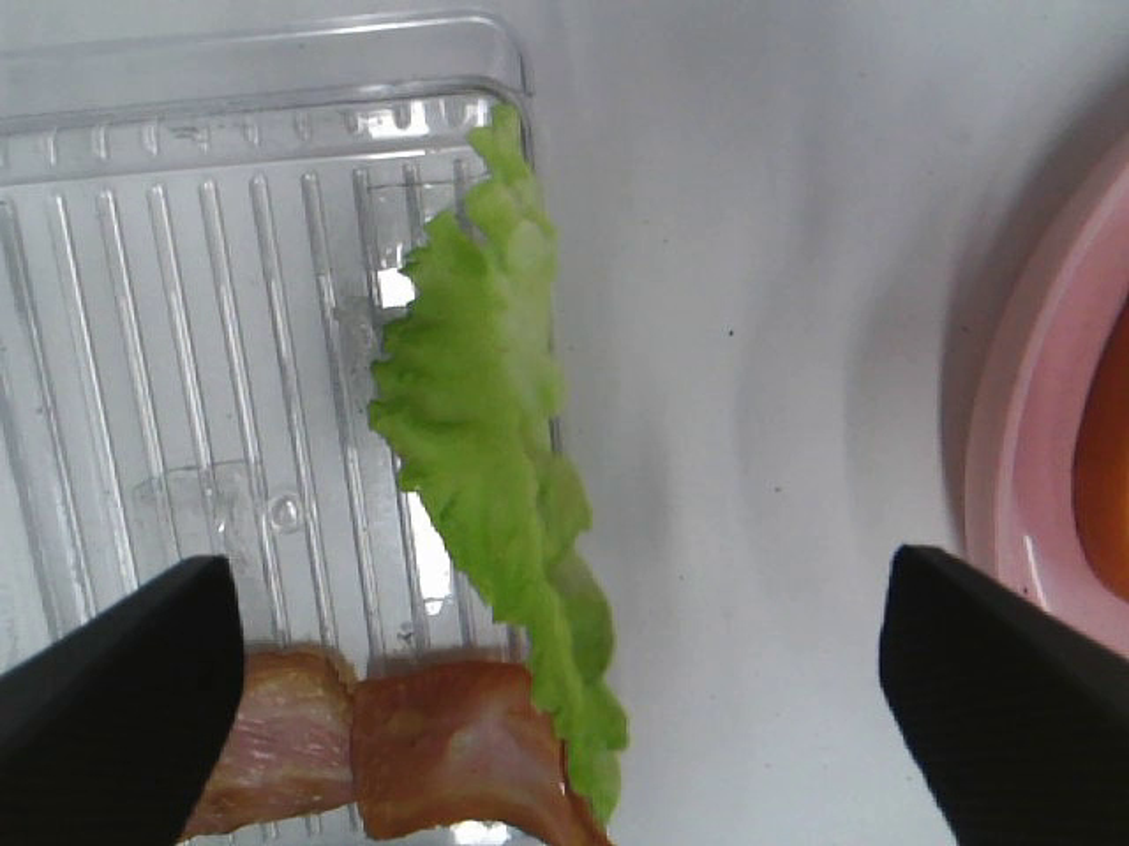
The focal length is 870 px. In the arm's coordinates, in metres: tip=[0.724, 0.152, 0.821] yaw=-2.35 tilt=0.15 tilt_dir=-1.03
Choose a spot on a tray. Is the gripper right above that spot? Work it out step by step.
Tray: at (177, 351)
Spot straight below the gripper: (540, 439)
Gap right in the picture ≈ -0.082 m
Gap up in the picture ≈ 0.019 m
Picture right, in the arm's axes = (cos(yaw), sin(yaw)) = (cos(-2.35), sin(-2.35)) = (-0.703, -0.711)
Picture up, in the arm's axes = (-sin(yaw), cos(yaw)) = (0.711, -0.703)
Move = gap right × picture right + gap up × picture up = -0.082 × (-0.703, -0.711) + 0.019 × (0.711, -0.703) = (0.071, 0.045) m
Goal = tip + move = (0.724, 0.152) + (0.071, 0.045) = (0.795, 0.197) m
Distance to move = √(0.071² + 0.045²) = 0.084 m
Lined up (within 0.02 m)? 0.084 ≥ 0.02, so no
